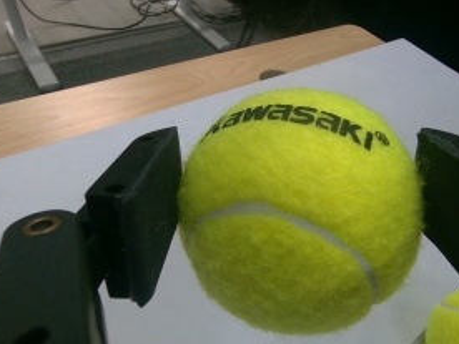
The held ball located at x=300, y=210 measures 5.4 cm across.
